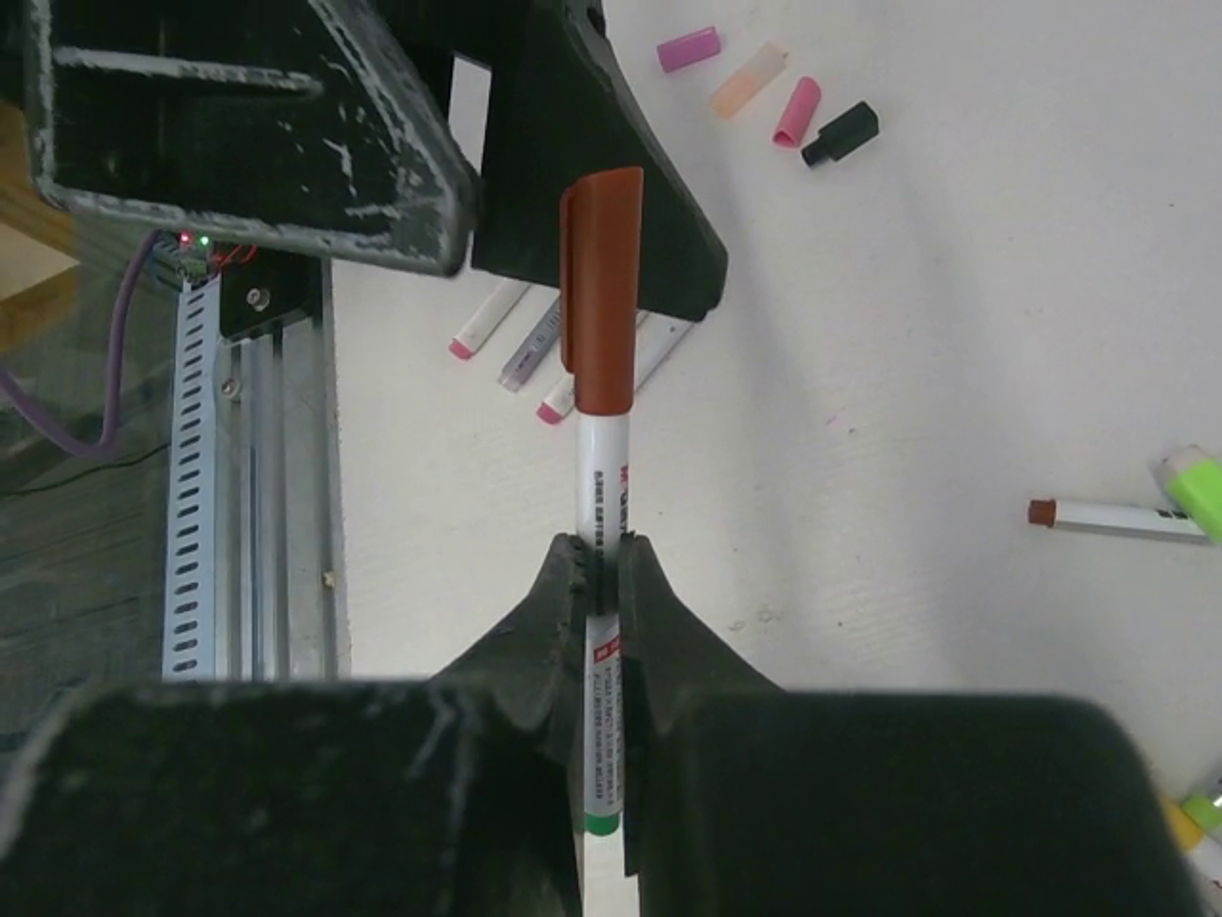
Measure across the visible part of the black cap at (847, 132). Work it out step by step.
Real span: about 3.4 cm
Edges: (804, 161), (874, 115)
Span in the image = sqrt((874 - 804)^2 + (161 - 115)^2) = 84 px
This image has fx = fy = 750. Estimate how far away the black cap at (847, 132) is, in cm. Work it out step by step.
Depth = focal length * real span / span in the image = 750 * 3.4 / 84 = 30.4 cm
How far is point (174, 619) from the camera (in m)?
0.407
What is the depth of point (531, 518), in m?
0.343
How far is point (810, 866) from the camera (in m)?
0.030
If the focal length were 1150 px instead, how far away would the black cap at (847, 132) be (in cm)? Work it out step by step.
Depth = focal length * real span / span in the image = 1150 * 3.4 / 84 = 46.5 cm
